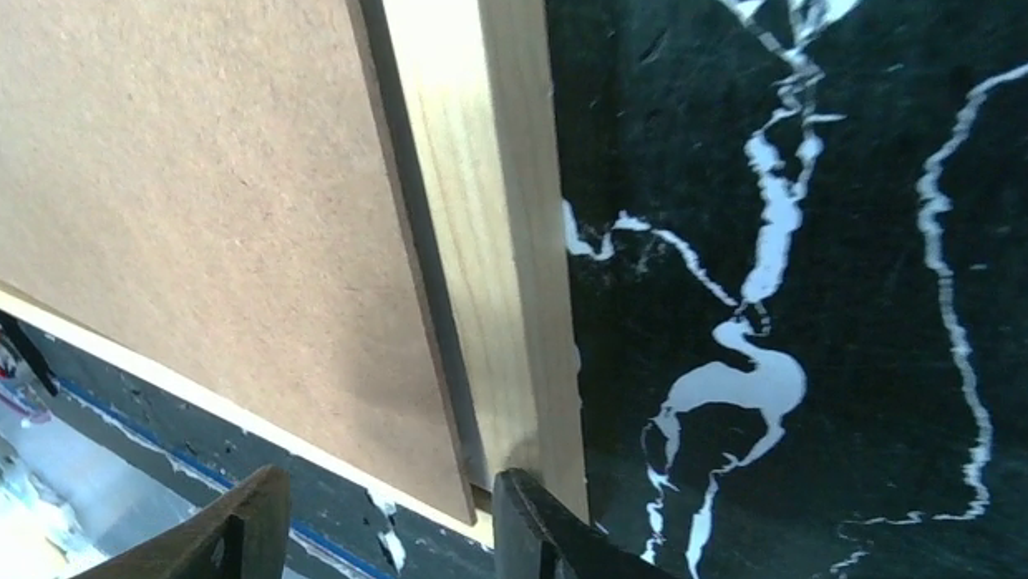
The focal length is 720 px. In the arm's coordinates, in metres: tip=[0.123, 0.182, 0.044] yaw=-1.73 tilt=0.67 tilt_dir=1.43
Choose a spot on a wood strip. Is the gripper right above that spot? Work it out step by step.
Wood strip: at (468, 34)
Where the gripper would land: (439, 426)
Error right in the picture ≈ 0.002 m
Error up in the picture ≈ 0.084 m
Picture right, in the arm's axes = (cos(yaw), sin(yaw)) = (cos(-1.73), sin(-1.73)) = (-0.159, -0.987)
Picture up, in the arm's axes = (-sin(yaw), cos(yaw)) = (0.987, -0.159)
Move = error right × picture right + error up × picture up = 0.002 × (-0.159, -0.987) + 0.084 × (0.987, -0.159) = (0.083, -0.015) m
Target = tip + move = (0.123, 0.182) + (0.083, -0.015) = (0.206, 0.167) m
Distance to move = √(0.083² + (-0.015)²) = 0.084 m
Lined up (within 0.02 m)? 0.084 ≥ 0.02, so no
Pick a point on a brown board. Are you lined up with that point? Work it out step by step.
Brown board: at (126, 145)
Where the gripper would land: (439, 426)
Error right in the picture ≈ -0.091 m
Error up in the picture ≈ 0.035 m
Picture right, in the arm's axes = (cos(yaw), sin(yaw)) = (cos(-1.73), sin(-1.73)) = (-0.159, -0.987)
Picture up, in the arm's axes = (-sin(yaw), cos(yaw)) = (0.987, -0.159)
Move = error right × picture right + error up × picture up = -0.091 × (-0.159, -0.987) + 0.035 × (0.987, -0.159) = (0.049, 0.084) m
Target = tip + move = (0.123, 0.182) + (0.049, 0.084) = (0.172, 0.266) m
Distance to move = √(0.049² + 0.084²) = 0.097 m
Lined up (within 0.02 m)? 0.097 ≥ 0.02, so no
